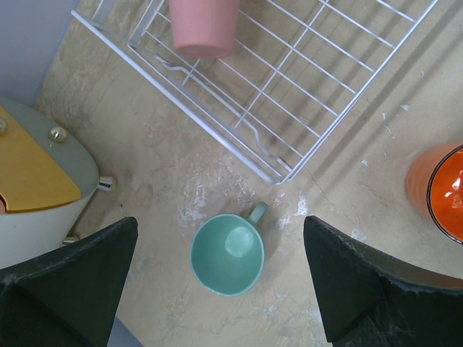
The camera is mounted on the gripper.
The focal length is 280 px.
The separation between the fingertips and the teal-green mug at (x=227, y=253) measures twenty-three centimetres.
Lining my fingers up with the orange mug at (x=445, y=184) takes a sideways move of twenty-three centimetres right.
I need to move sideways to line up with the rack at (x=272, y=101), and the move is six centimetres right.
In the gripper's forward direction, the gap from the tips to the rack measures twenty-two centimetres.
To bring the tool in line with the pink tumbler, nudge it left.
